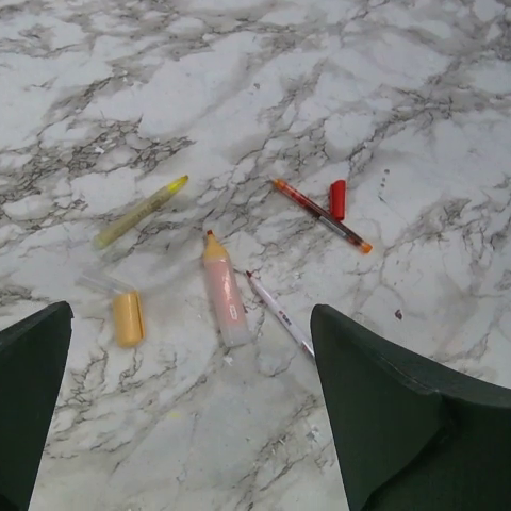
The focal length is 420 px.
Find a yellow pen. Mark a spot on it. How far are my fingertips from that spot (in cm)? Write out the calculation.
Where the fingertips would meet: pixel (191, 313), depth ≈ 14.9 cm
Yellow pen: pixel (160, 197), depth ≈ 37.4 cm
Ahead = object depth - fingertip depth = 37.4 - 14.9 = 22.5 cm
Right of the fingertips ≈ -3.8 cm
Down from the fingertips ≈ -7.5 cm
Distance = √(ahead² + right² + down²) = √(22.5² + (-3.8)² + (-7.5)²) = 24.0 cm
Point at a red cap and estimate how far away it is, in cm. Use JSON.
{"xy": [338, 191], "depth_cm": 41.4}
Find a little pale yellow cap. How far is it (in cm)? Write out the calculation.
Pixel: (129, 324)
Edge pixels: (125, 294), (132, 346)
Size in the image = √((132 - 125)² + (346 - 294)²) = 52 px
Physical size ≈ 4.1 cm
Distance = focal length × physical size / size in the image = 420 × 4.1 / 52 = 33.1 cm
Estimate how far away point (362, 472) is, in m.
0.100
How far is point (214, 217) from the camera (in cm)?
38.9
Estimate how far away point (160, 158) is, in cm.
39.7
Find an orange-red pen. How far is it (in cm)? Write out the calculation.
Pixel: (324, 215)
Edge pixels: (275, 179), (369, 251)
Size in the image = √((369 - 275)² + (251 - 179)²) = 118 px
Physical size ≈ 11.5 cm
Distance = focal length × physical size / size in the image = 420 × 11.5 / 118 = 40.9 cm
